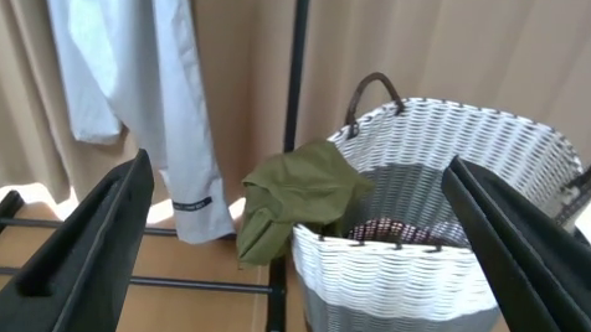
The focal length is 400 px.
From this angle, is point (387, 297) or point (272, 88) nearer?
point (387, 297)

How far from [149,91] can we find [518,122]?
0.638 meters

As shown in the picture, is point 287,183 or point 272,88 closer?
point 287,183

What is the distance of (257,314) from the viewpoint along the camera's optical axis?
85.6cm

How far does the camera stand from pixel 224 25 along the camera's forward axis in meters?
0.821

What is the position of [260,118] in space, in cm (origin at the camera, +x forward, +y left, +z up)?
(96.1, 8.5, 11.2)

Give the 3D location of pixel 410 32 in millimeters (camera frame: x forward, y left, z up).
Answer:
(882, -241, 281)

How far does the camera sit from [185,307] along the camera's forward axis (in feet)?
2.788

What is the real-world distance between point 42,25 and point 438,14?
803mm

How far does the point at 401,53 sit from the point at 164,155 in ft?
1.858

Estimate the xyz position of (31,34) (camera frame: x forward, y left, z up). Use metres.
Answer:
(0.763, 0.514, 0.258)

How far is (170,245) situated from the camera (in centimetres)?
97.7

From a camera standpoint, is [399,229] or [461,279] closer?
[461,279]

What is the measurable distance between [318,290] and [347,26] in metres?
0.550

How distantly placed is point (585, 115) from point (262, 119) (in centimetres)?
69.9

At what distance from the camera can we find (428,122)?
803mm

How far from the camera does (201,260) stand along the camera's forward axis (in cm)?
95.0

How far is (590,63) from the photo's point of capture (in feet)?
2.728

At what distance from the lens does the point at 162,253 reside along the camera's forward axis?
0.954 m

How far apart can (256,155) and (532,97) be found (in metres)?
0.627

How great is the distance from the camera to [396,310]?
0.531 m
